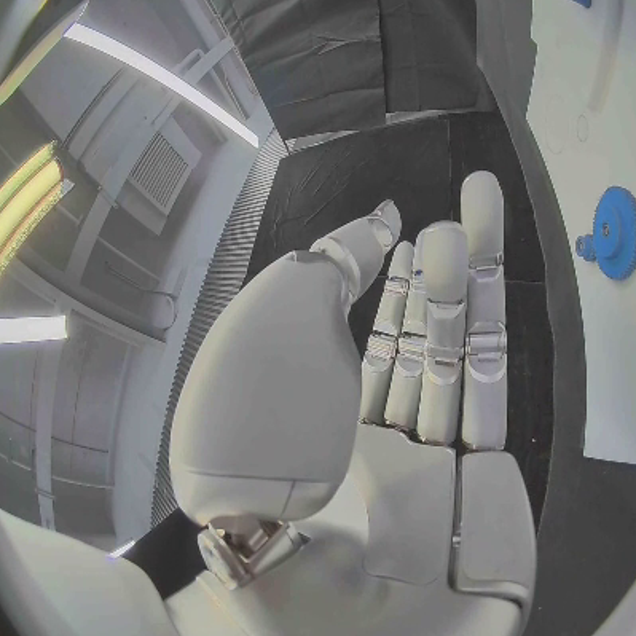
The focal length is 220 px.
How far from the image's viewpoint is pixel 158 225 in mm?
1483

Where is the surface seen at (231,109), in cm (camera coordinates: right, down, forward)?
(-107.6, -193.4, 199.9)

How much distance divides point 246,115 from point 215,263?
5.762ft

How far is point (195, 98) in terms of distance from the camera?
1.05 metres

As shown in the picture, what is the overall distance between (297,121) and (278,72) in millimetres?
278

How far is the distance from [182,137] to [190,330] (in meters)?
1.46

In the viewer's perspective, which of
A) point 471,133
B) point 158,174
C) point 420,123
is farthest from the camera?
point 158,174

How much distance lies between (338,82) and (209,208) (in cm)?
128.5

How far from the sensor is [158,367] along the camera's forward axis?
127.0cm

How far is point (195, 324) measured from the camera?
4.036ft

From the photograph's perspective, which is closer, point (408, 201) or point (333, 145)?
point (408, 201)

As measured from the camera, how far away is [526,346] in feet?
1.52

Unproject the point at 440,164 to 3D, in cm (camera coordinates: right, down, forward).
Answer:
(52.1, -52.8, 74.2)

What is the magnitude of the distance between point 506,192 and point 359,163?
0.69 m

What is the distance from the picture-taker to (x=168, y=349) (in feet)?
4.19

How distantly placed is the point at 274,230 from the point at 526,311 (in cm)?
115.1

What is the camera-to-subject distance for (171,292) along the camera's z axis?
1.44 meters

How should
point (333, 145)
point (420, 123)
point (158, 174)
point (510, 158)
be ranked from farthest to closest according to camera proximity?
point (158, 174) > point (333, 145) > point (420, 123) > point (510, 158)

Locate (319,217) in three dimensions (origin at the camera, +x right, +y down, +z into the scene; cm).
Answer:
(0.3, -37.9, 98.0)

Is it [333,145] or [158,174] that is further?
[158,174]

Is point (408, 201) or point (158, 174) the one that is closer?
point (408, 201)

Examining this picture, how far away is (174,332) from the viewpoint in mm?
1293

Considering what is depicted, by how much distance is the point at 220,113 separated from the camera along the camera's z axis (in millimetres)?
1253
